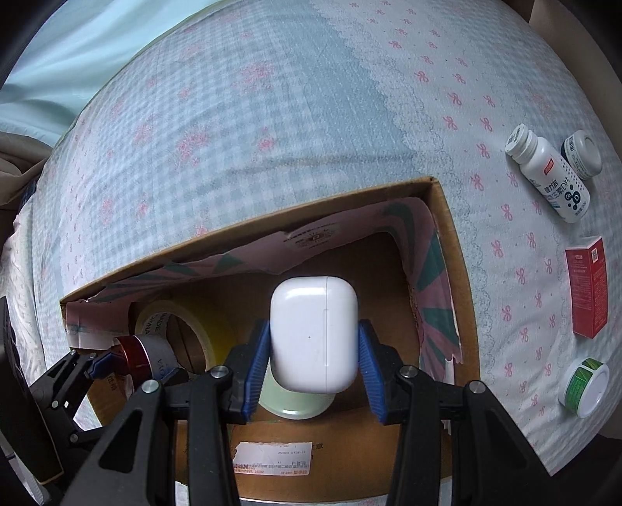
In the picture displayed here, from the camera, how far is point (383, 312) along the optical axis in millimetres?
178

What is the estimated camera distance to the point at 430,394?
0.060 m

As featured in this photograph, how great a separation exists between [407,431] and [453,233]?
0.073 metres

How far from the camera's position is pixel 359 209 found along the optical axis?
9.8 cm

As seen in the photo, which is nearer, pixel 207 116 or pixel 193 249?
pixel 193 249

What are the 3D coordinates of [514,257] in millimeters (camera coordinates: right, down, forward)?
(185, -8, 158)

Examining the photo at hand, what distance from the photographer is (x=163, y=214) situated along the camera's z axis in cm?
21.3

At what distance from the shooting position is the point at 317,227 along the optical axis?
0.112 meters

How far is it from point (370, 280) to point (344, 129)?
13.0 centimetres

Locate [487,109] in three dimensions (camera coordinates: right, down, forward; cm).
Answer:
(18.1, -16.2, 15.3)

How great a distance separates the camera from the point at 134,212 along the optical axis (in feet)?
0.729

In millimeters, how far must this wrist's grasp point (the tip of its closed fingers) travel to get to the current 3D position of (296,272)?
66

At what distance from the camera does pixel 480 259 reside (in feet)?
0.543

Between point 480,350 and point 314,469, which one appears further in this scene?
point 480,350

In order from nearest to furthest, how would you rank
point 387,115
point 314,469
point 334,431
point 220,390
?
point 220,390 < point 314,469 < point 334,431 < point 387,115

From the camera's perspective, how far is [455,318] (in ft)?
0.288

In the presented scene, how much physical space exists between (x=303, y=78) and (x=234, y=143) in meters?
0.098

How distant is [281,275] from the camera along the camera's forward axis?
18.8 centimetres

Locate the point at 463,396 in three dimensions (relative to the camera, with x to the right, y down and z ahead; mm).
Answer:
(52, 44, 60)

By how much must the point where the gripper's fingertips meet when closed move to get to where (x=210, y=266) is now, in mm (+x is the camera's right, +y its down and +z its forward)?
(-61, -37, 4)

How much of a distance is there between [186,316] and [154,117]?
26.8 centimetres

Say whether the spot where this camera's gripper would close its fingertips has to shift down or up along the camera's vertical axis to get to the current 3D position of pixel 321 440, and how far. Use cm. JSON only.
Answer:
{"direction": "down", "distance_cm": 9.4}

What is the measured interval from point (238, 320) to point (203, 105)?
0.236 metres

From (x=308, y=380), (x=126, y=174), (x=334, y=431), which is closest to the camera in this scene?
(x=308, y=380)

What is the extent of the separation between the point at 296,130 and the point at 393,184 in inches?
5.60

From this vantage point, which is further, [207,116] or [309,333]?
[207,116]

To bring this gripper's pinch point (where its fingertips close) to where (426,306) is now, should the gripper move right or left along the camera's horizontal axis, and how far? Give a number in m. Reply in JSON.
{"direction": "right", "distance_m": 0.069}
